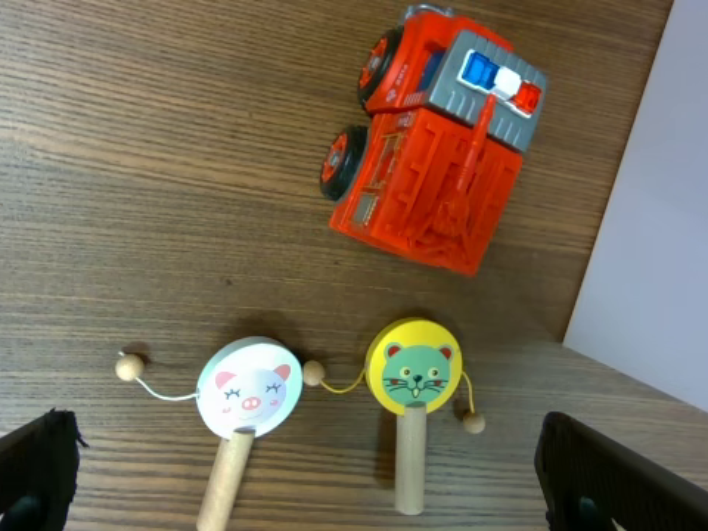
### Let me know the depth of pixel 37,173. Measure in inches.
It's 7.3 in away.

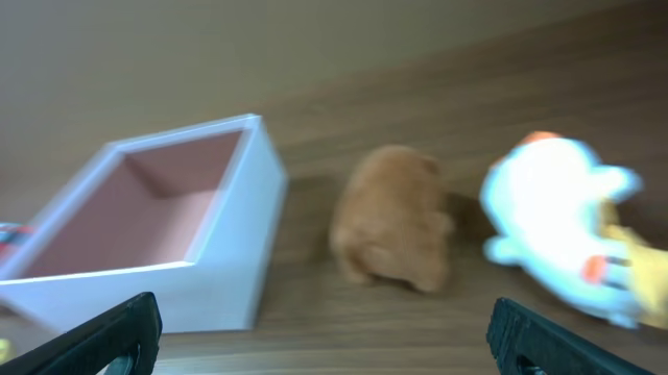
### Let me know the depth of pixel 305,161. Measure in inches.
It's 16.8 in away.

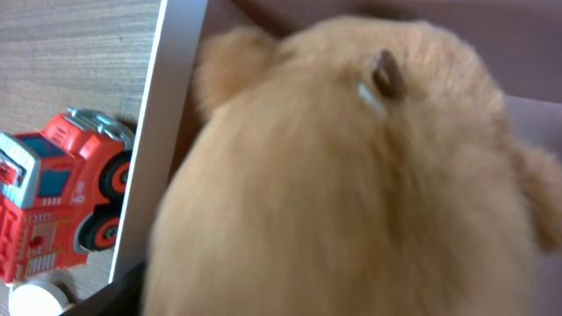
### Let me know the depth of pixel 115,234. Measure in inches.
It's 7.6 in away.

